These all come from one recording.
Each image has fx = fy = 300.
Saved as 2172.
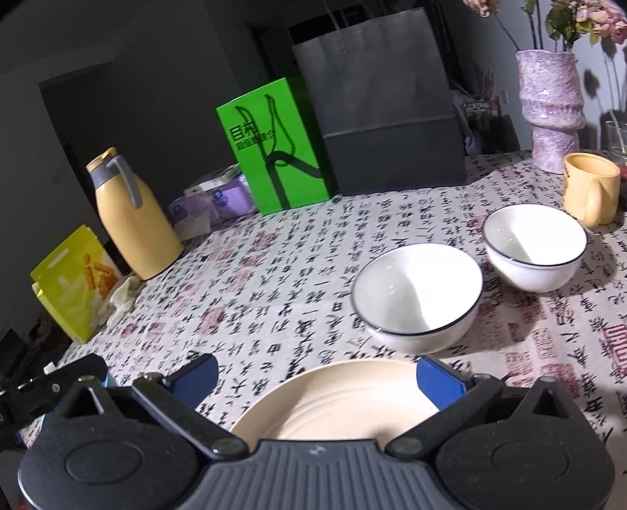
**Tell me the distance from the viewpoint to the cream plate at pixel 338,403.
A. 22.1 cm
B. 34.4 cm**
A.

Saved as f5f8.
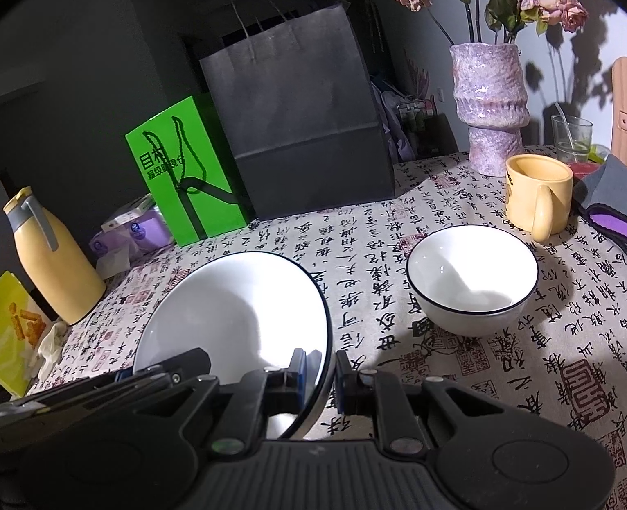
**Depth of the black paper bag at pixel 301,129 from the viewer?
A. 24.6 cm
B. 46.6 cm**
B.

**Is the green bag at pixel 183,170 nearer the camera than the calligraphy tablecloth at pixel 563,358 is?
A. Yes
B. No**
B.

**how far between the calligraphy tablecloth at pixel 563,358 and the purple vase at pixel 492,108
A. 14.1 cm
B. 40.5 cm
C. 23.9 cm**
B.

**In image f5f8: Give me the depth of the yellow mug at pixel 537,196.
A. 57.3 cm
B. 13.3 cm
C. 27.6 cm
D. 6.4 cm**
C.

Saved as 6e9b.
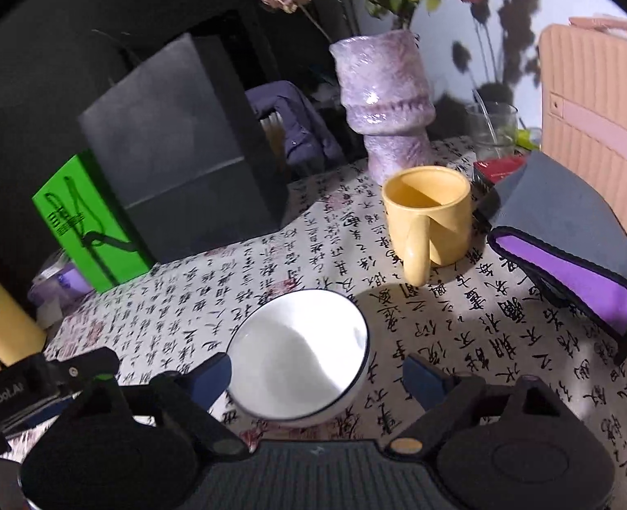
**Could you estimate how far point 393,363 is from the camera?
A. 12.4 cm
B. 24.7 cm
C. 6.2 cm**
B.

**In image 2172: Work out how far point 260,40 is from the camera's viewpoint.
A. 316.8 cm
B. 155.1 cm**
A.

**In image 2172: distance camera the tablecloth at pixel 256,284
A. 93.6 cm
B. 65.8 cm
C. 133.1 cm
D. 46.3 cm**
D.

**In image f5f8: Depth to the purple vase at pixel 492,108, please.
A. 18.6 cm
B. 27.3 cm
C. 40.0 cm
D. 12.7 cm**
C.

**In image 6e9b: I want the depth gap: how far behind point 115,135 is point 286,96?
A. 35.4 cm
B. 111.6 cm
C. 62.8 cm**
C.

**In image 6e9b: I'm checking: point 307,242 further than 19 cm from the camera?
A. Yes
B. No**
A.

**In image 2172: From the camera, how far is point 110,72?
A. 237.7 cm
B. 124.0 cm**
A.

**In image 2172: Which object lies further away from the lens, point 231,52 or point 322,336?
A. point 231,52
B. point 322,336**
A.

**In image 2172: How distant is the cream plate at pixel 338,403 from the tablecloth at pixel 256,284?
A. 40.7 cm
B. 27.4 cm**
B.

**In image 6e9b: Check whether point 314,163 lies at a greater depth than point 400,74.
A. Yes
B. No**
A.

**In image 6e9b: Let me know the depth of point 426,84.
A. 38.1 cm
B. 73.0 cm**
A.

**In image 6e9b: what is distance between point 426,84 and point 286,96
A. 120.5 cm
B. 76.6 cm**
B.

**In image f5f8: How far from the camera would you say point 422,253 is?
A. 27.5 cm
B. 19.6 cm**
A.

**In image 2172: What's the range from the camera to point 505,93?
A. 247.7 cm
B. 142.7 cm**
B.

